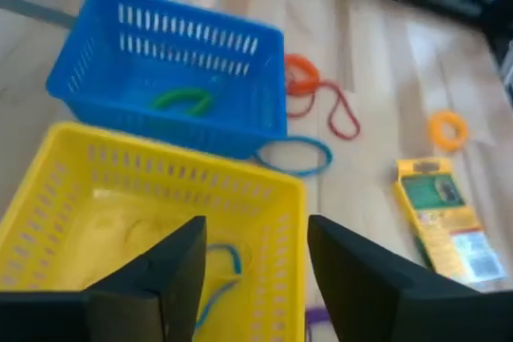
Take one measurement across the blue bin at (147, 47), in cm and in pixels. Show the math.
True span ≈ 15.0 cm
Edges: (63, 46), (284, 100)
Apparent span = √((284 - 63)² + (100 - 46)²) = 228 px
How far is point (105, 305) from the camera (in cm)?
3.7
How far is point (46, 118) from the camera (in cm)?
23.3
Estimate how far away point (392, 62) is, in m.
0.378
